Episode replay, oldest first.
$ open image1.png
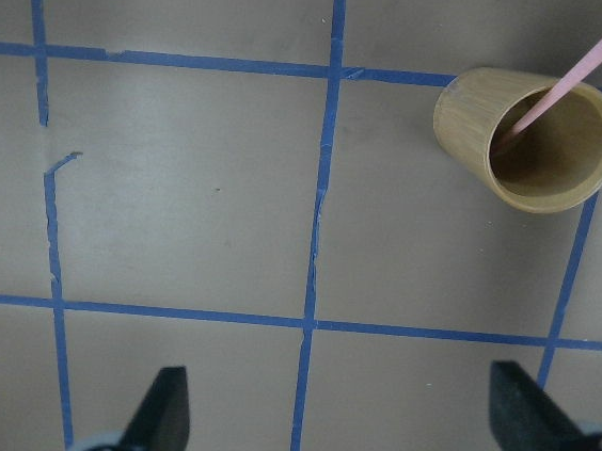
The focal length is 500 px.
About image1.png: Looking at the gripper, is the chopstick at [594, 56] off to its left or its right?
right
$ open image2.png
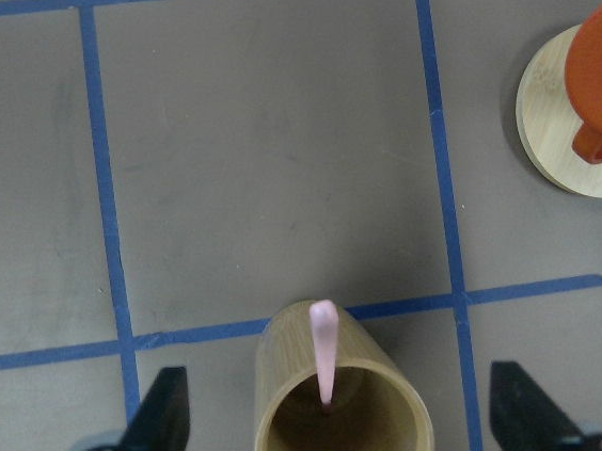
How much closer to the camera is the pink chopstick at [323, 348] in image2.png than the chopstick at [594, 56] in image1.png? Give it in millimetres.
77 millimetres
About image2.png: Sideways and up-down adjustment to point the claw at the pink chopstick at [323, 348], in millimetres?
3 millimetres to the left; 5 millimetres up
